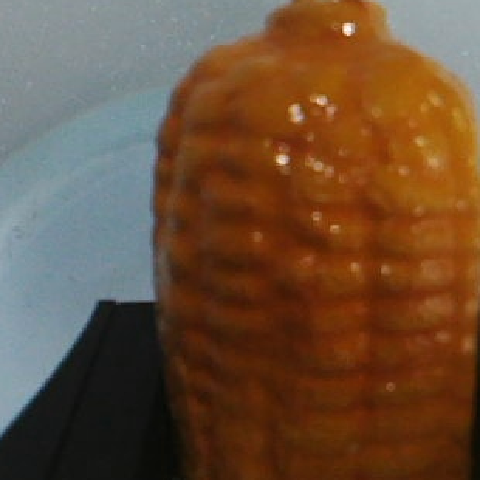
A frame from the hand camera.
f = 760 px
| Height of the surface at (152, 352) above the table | 0.10m |
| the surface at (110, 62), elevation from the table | 0.00m |
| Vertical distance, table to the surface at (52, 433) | 0.11m |
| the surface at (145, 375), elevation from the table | 0.10m |
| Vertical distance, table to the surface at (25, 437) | 0.11m |
